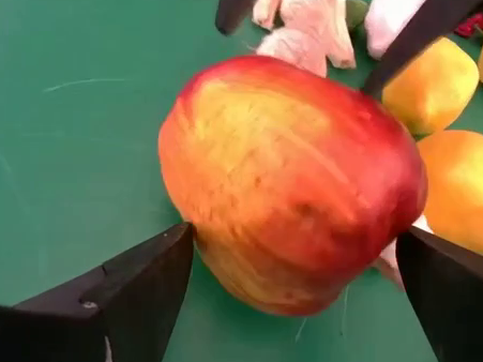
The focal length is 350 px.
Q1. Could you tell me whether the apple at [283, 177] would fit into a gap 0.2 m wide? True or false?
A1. true

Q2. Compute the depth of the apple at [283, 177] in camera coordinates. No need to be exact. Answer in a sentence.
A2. From where the picture was taken, the apple at [283, 177] is about 9 cm away.

